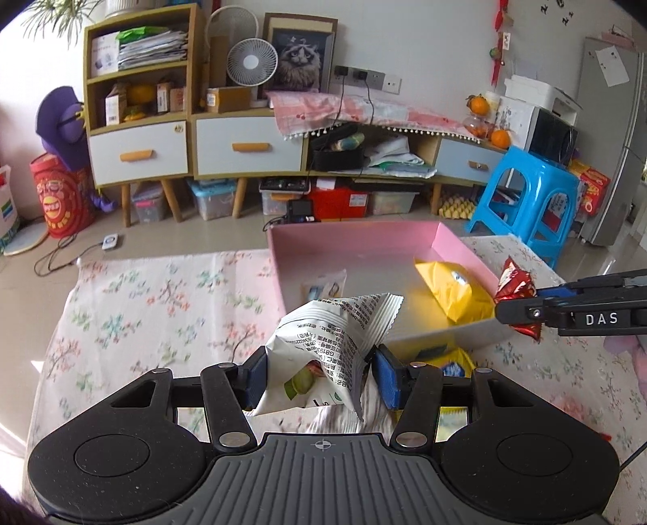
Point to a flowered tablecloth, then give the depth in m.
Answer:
(154,306), 0.292 m

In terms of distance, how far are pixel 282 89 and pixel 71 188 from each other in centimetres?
93.1

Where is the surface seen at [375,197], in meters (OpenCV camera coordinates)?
(0.209, -0.330, 1.186)

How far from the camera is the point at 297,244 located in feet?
1.245

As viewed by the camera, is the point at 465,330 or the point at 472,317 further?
the point at 472,317

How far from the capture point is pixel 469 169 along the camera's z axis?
1.163 meters

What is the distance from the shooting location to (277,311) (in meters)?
0.312

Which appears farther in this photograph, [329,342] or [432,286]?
[432,286]

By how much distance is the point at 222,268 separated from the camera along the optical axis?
352mm

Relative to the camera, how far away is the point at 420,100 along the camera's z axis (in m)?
1.186

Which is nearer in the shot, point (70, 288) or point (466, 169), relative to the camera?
point (70, 288)

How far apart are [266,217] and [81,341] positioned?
3.094 ft

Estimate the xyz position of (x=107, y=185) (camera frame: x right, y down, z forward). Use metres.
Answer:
(-0.762, -0.327, 0.823)

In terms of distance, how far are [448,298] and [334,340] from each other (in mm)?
228

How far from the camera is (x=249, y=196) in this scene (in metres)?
1.122

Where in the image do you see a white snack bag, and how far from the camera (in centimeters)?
[336, 343], 12.7 centimeters

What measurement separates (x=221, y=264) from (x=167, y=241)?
73.0cm

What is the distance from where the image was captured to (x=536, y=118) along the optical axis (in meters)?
1.005

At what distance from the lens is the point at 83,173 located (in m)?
0.857
